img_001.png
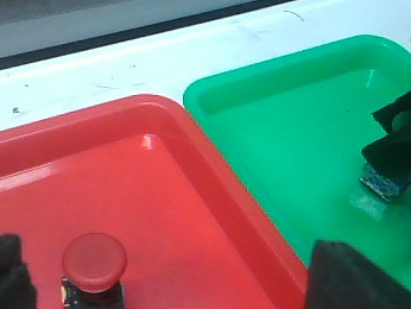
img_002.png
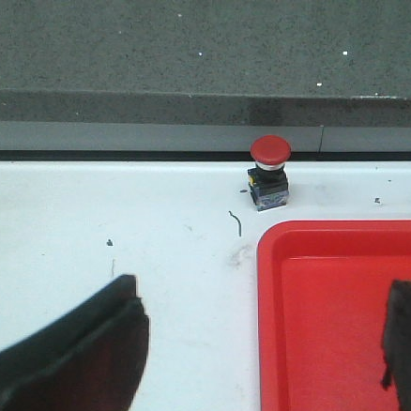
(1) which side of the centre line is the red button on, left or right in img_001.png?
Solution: left
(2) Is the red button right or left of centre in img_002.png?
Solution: right
